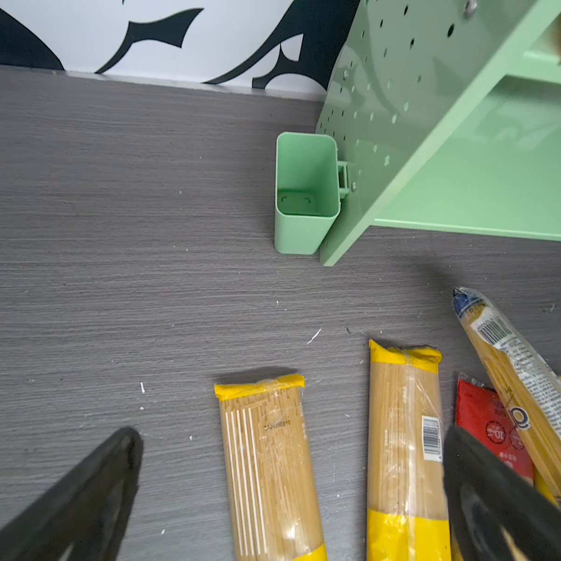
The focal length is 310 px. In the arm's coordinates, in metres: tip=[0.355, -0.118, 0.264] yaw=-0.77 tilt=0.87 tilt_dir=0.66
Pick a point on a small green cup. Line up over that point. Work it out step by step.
Small green cup: pixel (309, 166)
Spot straight below the gripper: (246, 421)
Offset right in the image ≈ 0.059 m
Offset up in the image ≈ 0.251 m
Image right, in the arm's axes = (cos(yaw), sin(yaw)) = (cos(-0.77), sin(-0.77)) = (0.718, -0.696)
Image up, in the arm's axes = (-sin(yaw), cos(yaw)) = (0.696, 0.718)
Move = offset right * image right + offset up * image up = 0.059 * (0.718, -0.696) + 0.251 * (0.696, 0.718) = (0.217, 0.139) m
New position = tip + move = (0.355, -0.118) + (0.217, 0.139) = (0.572, 0.021) m
Distance to move = sqrt(0.217^2 + 0.139^2) = 0.258 m
Lined up before moving (within 0.02 m)? 0.258 >= 0.02, so no
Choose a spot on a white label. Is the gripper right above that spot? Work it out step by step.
White label: pixel (430, 421)
Spot straight below the gripper: (246, 421)
Offset right in the image ≈ 0.193 m
Offset up in the image ≈ -0.002 m
Image right, in the arm's axes = (cos(yaw), sin(yaw)) = (cos(-0.77), sin(-0.77)) = (0.718, -0.696)
Image up, in the arm's axes = (-sin(yaw), cos(yaw)) = (0.696, 0.718)
Move = offset right * image right + offset up * image up = 0.193 * (0.718, -0.696) + (-0.002) * (0.696, 0.718) = (0.137, -0.136) m
New position = tip + move = (0.355, -0.118) + (0.137, -0.136) = (0.492, -0.254) m
Distance to move = sqrt(0.137^2 + (-0.136)^2) = 0.193 m
Lined up (within 0.02 m)? 0.193 >= 0.02, so no
